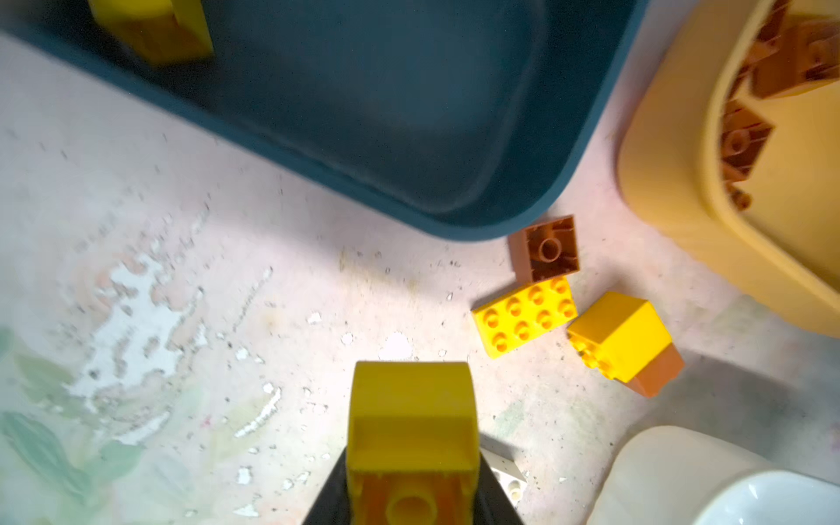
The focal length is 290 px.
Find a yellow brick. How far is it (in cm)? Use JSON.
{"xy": [412, 434], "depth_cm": 7.3}
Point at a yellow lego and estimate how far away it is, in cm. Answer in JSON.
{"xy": [535, 309], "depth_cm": 19.1}
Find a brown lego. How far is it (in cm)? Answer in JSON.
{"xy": [544, 245], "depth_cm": 18.3}
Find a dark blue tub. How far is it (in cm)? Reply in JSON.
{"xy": [433, 106], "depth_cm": 16.9}
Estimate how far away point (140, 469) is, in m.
0.18
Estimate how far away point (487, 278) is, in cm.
19.3
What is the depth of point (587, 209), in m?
0.20
